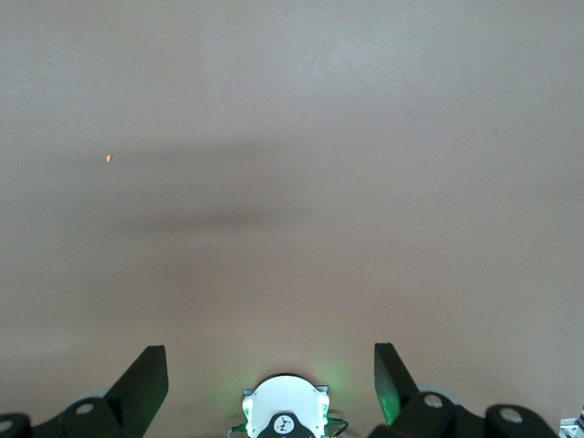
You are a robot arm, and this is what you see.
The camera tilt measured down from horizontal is 70 degrees.
